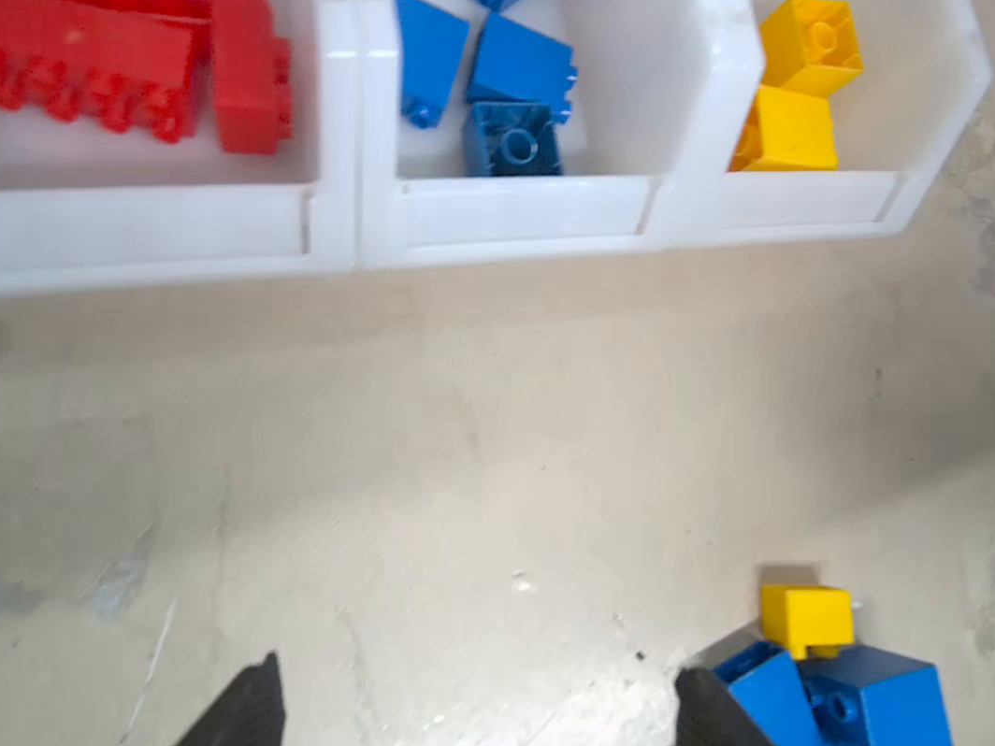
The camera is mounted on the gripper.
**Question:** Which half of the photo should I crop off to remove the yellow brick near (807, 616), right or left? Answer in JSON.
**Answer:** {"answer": "right"}

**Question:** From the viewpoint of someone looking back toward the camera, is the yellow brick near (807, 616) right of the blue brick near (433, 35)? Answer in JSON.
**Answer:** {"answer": "no"}

